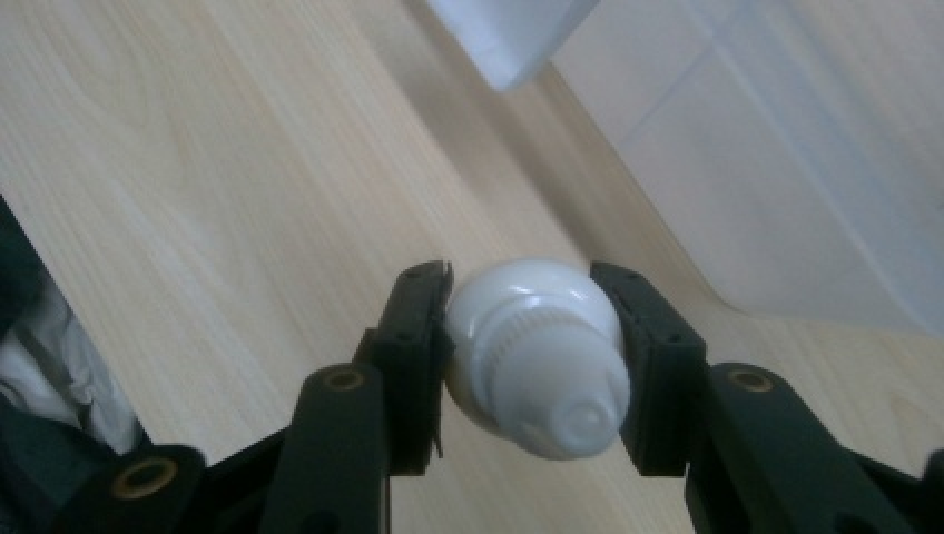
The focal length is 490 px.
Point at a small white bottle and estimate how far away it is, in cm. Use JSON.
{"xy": [535, 357], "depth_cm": 7.0}
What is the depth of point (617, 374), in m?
0.068
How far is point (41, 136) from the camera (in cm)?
19.4
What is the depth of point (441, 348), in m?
0.085
